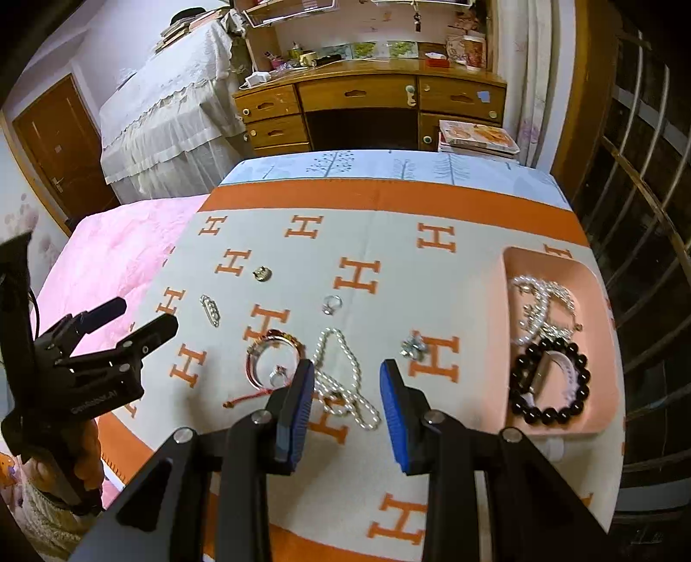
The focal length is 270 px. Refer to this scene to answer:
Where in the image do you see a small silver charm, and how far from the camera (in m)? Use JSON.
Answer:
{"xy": [413, 345], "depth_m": 0.237}

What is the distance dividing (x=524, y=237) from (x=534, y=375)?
0.635ft

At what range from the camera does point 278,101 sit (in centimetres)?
91.3

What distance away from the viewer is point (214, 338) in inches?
10.83

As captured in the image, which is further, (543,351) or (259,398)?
(259,398)

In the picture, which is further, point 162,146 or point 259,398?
point 162,146

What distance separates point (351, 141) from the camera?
47.10 inches

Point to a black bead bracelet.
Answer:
(546, 381)

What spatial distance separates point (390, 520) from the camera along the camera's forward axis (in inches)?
6.14

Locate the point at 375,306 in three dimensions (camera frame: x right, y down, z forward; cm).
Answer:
(3.0, 1.0, 26.5)

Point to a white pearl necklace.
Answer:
(346, 381)

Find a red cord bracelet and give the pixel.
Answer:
(270, 357)

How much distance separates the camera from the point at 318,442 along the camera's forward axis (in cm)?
20.2

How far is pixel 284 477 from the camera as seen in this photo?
0.616ft

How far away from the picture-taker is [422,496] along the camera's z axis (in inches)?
6.44

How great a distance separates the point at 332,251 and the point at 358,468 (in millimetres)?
237

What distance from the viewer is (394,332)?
247mm

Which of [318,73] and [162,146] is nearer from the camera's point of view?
[318,73]

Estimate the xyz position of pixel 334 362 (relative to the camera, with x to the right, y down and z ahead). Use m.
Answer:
(-0.011, 0.060, 0.240)

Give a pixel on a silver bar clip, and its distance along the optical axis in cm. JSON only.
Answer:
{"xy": [210, 310], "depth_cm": 29.4}

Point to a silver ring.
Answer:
[331, 304]

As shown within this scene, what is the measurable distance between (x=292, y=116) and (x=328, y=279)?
1.07m
